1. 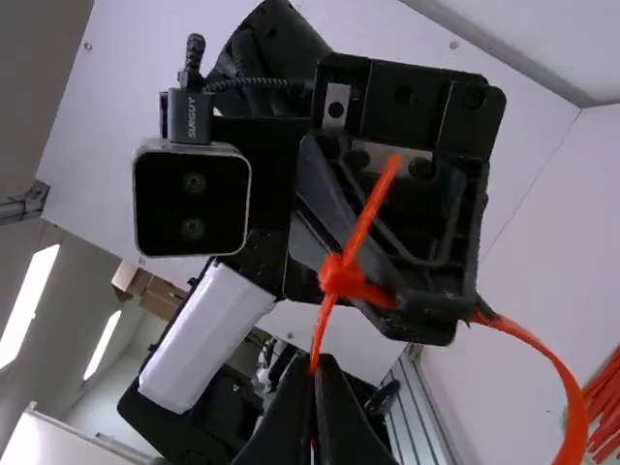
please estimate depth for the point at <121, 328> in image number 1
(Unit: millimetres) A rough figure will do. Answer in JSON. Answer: {"answer_mm": 4505}
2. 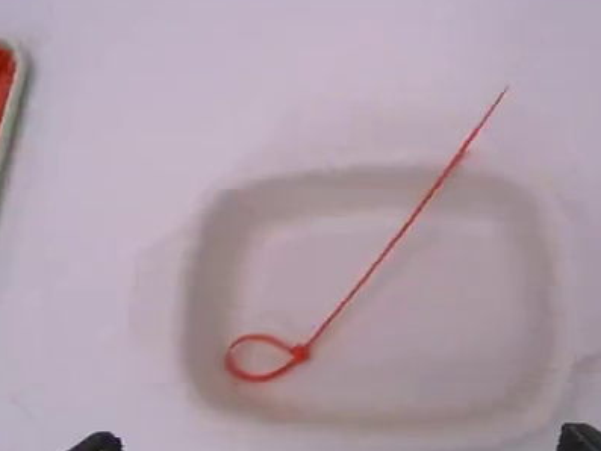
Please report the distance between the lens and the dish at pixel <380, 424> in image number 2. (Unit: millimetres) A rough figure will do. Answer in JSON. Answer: {"answer_mm": 287}
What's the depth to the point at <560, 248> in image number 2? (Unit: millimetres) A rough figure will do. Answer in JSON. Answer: {"answer_mm": 267}
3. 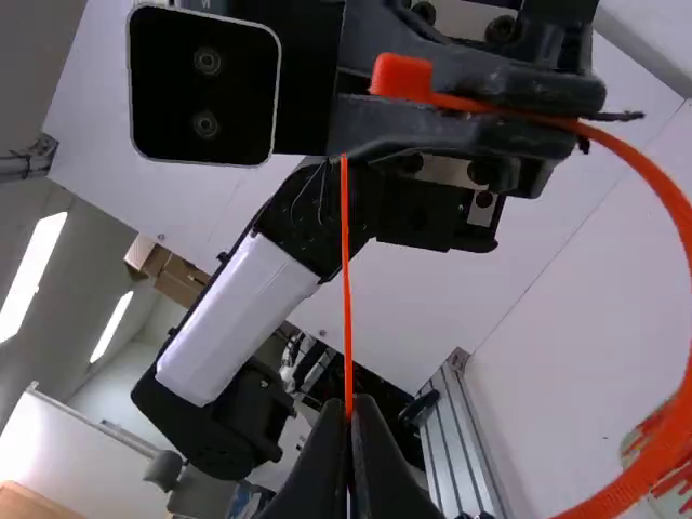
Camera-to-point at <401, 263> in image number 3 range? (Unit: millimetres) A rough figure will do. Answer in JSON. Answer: {"answer_mm": 859}
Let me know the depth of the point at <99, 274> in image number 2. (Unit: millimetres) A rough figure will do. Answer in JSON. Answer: {"answer_mm": 371}
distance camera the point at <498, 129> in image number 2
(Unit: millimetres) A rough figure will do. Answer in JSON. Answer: {"answer_mm": 339}
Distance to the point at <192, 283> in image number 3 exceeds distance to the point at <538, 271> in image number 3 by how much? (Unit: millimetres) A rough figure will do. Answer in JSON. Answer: {"answer_mm": 1964}
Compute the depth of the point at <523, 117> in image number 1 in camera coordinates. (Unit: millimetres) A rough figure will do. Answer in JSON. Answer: {"answer_mm": 790}
